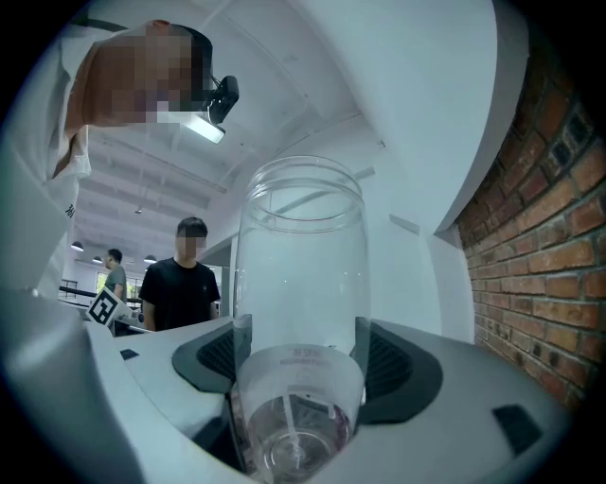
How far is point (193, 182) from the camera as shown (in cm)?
248.0

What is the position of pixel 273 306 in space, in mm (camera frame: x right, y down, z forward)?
(-15, 32, 68)

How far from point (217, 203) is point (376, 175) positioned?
127.19 inches

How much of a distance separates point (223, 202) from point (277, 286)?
323.4 centimetres

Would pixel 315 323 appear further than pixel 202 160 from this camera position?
No

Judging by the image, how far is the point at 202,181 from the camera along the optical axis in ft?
7.925

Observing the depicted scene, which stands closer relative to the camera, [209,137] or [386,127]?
[386,127]

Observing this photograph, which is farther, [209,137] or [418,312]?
[209,137]

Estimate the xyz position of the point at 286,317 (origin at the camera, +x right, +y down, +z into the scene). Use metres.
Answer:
(-0.009, 0.037, 0.066)

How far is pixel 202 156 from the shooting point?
77.86 inches

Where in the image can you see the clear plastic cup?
(300, 254)

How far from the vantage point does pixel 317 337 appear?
67 millimetres

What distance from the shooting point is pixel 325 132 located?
4.905 feet

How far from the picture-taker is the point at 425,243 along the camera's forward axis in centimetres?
70.8

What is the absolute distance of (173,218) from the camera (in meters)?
3.195

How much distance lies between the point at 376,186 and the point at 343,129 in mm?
879

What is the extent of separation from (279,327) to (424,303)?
1097mm

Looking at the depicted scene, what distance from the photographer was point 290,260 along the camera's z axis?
0.071m
